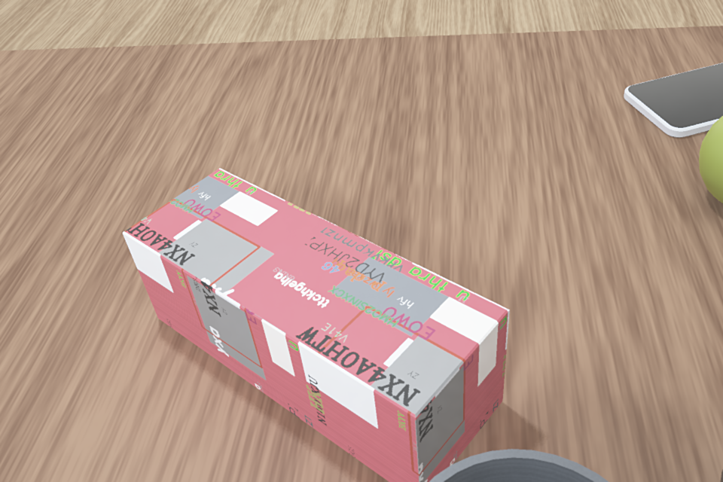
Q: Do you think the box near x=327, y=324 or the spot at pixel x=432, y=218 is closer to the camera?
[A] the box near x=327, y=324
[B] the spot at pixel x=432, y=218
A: [A] the box near x=327, y=324
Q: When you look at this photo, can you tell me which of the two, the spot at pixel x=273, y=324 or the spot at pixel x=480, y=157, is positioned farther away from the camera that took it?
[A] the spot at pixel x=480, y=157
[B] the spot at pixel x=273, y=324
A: [A] the spot at pixel x=480, y=157
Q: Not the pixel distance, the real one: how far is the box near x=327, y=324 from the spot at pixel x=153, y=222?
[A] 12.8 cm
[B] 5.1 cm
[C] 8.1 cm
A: [A] 12.8 cm
